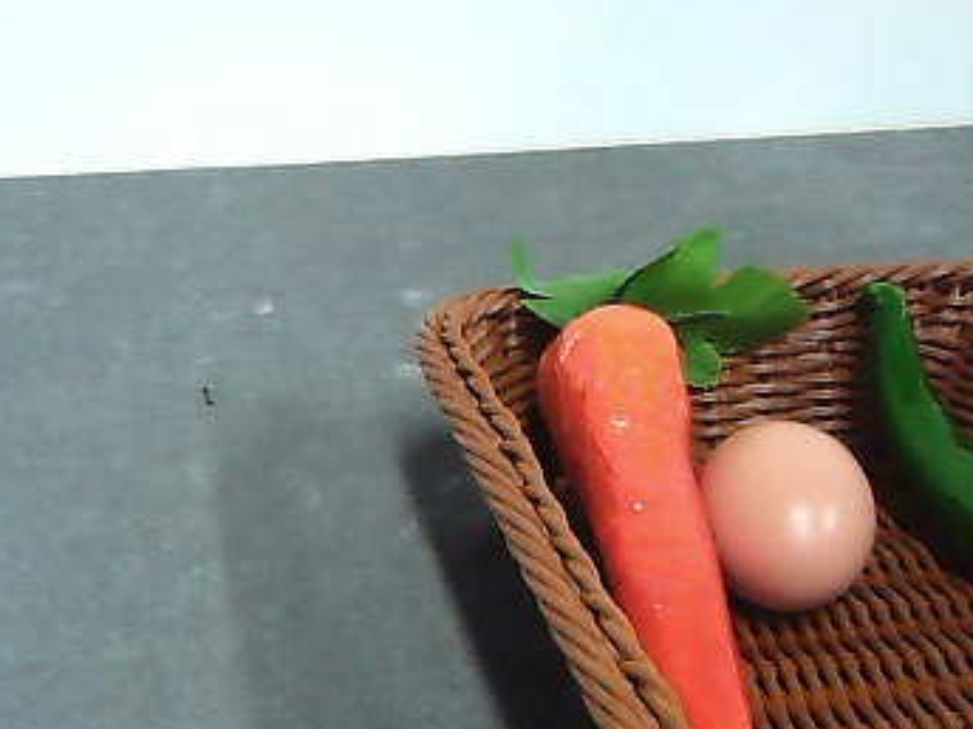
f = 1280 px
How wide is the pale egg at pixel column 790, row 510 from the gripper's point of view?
4.1 centimetres

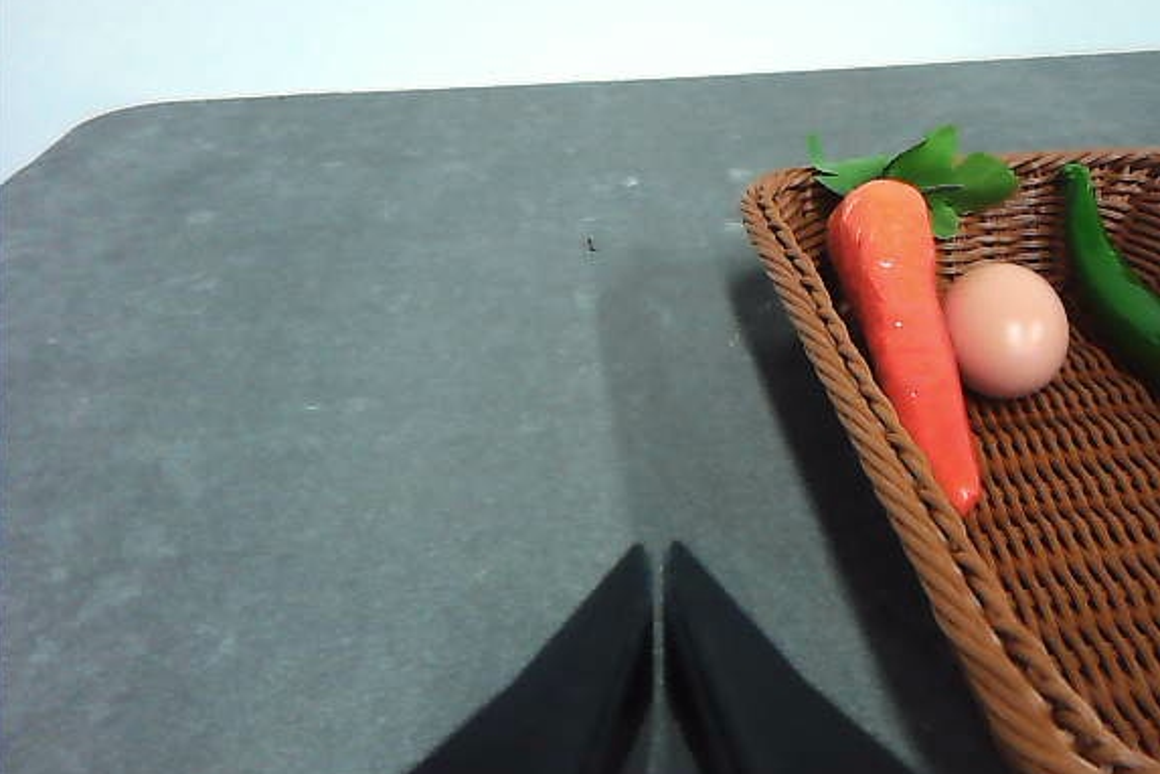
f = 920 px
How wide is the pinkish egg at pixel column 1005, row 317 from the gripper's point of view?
4.0 centimetres

